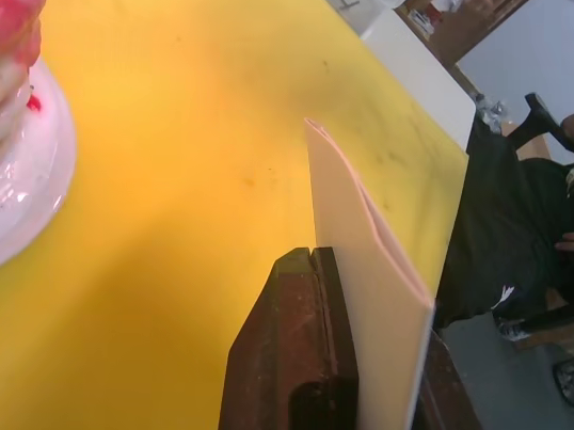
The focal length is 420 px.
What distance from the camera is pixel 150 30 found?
0.23 m

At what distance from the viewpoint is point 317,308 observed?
66 millimetres

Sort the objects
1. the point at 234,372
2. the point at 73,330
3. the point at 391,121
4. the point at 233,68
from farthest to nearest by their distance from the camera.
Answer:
the point at 391,121 > the point at 233,68 > the point at 73,330 > the point at 234,372

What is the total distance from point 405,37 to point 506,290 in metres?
0.57

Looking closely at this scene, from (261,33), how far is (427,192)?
168 mm

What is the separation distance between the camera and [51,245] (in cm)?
14.0

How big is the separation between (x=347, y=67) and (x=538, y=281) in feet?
2.49

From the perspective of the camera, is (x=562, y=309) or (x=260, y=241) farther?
(x=562, y=309)

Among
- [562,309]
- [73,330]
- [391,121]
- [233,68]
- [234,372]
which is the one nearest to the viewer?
[234,372]

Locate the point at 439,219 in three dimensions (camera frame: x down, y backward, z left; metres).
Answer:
(0.003, -0.311, -0.112)

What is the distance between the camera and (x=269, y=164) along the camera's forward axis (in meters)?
0.23

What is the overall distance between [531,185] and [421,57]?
56.1cm

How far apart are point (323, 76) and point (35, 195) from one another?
0.24 meters

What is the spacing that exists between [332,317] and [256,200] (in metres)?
0.15

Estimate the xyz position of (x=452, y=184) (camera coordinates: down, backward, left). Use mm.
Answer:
(-27, -361, -142)

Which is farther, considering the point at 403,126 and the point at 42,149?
the point at 403,126

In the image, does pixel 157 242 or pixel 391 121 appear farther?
pixel 391 121

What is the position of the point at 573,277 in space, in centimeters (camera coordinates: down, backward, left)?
(13.5, -89.5, -61.7)

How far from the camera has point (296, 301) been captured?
0.07 meters

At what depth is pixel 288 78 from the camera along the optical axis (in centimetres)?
29.1

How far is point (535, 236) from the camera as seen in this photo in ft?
2.94

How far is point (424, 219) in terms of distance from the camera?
298 mm

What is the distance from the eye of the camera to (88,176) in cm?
16.1
